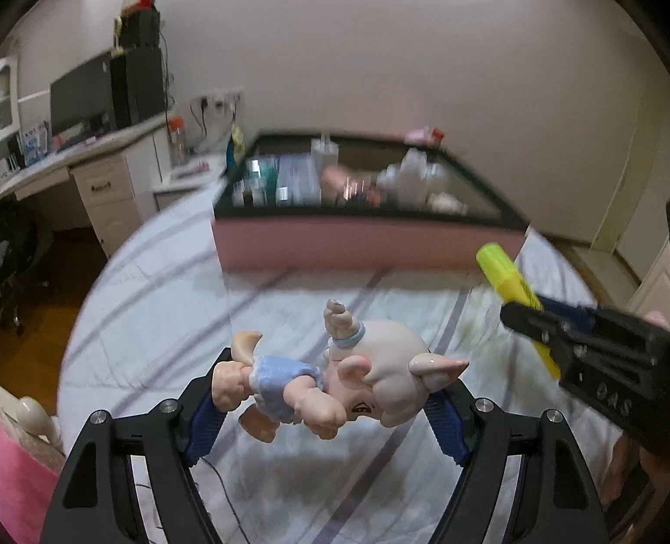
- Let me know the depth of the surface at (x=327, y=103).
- About 43.6 inches from the camera.
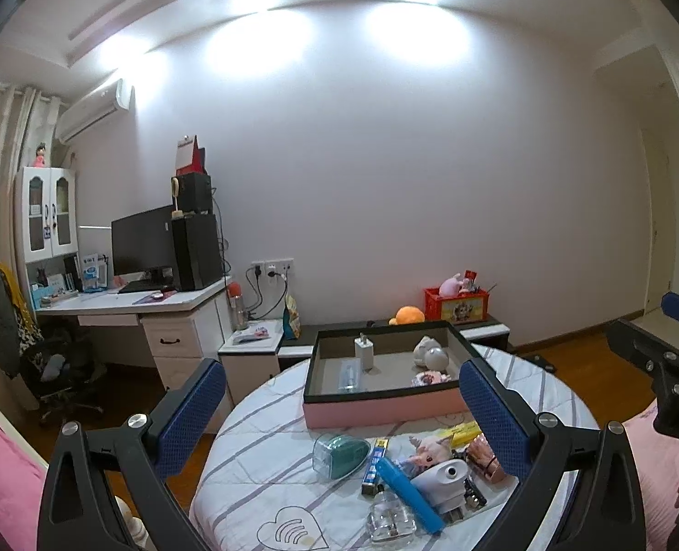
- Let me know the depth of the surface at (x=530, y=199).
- About 57.1 inches from the camera.
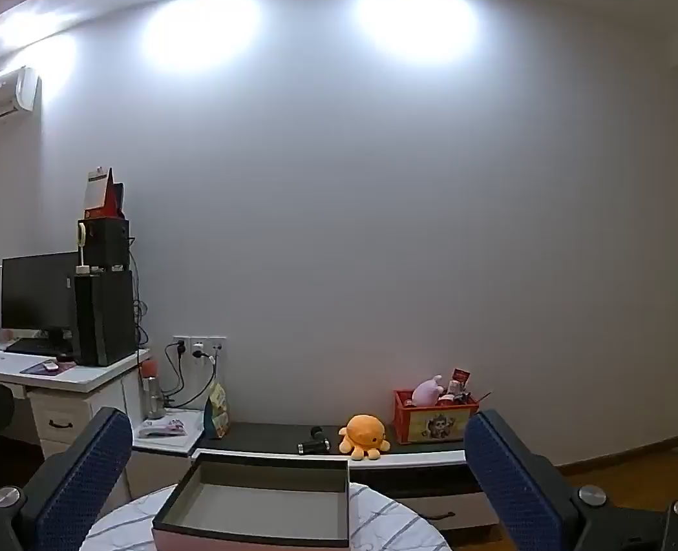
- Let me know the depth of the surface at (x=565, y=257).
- About 64.6 inches from the camera.
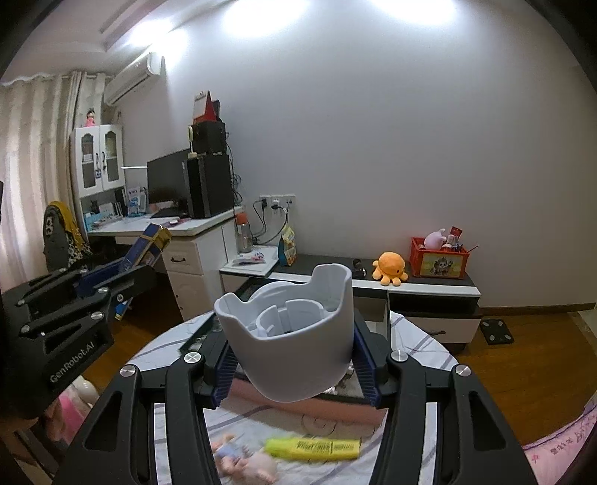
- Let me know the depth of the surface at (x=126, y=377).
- About 2.2 inches from the camera.
